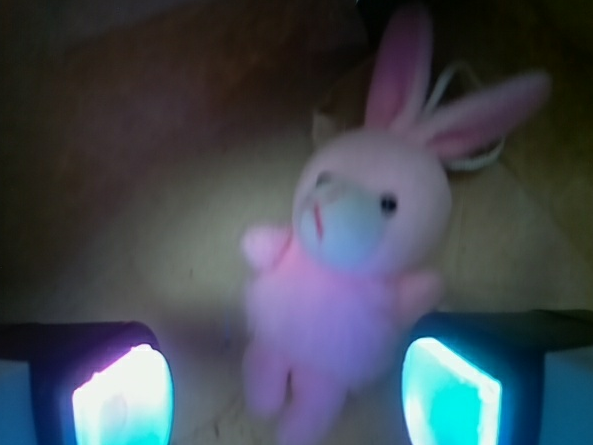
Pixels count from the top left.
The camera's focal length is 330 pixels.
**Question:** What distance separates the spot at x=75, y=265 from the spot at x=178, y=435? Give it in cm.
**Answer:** 6.4 cm.

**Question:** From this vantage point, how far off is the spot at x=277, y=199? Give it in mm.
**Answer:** 102 mm.

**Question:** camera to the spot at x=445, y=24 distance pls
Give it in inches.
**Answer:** 4.0 in.

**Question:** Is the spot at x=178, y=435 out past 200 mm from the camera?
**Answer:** No.

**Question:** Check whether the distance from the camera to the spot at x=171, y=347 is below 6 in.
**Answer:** Yes.

